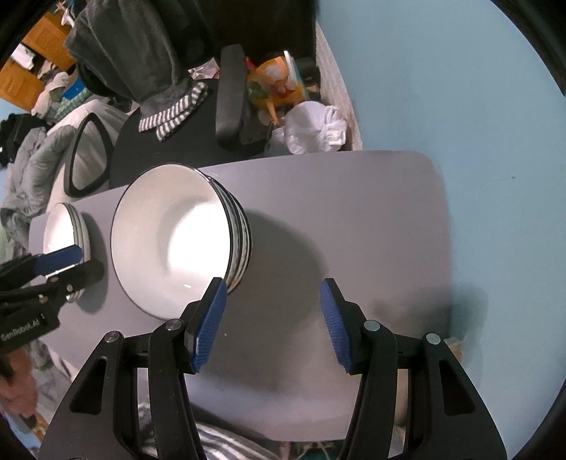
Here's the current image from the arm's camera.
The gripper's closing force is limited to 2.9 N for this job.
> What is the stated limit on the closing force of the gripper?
The closing force of the gripper is limited to 2.9 N.
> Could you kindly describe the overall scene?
A wide-angle view looks down on a grey table on which white dishes with dark rims rest, with black gripper fingers with blue tips reaching in from the lower edge. A black chair with clothing on it stands beyond the table, next to a crumpled white bag and an orange package. A light blue wall occupies the right side, and further household items are visible in the background on the left.
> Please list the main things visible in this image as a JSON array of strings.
["table", "large round white dish with a dark rim", "smaller round white dish", "black chair", "grey garment", "striped fabric", "crumpled white plastic bag", "orange patterned package", "black gripper fingers with blue tips", "light blue wall"]
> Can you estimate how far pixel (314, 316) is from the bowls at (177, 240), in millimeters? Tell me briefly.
approx 153 millimetres
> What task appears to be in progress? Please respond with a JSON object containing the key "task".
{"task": "handling or stacking round white dishes on a table with grippers"}
